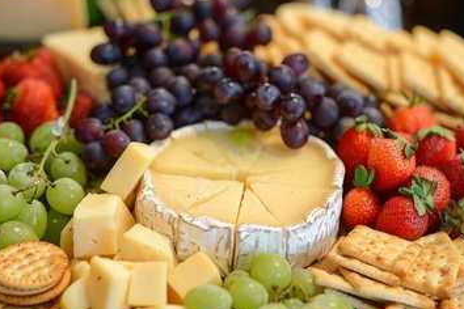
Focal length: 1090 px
To grasp the round wheel of brie, what opening width is needed (cm)? Number only. 11.0
Need depth of the round wheel of brie from the camera. Answer in cm. Number only. 60.8
What length does the strawberry at pixel (357,145) have (cm)? Number only. 4.1
From where this photo was taken, how far away is the strawberry at pixel (357,145) (cm)? Number only. 62.8
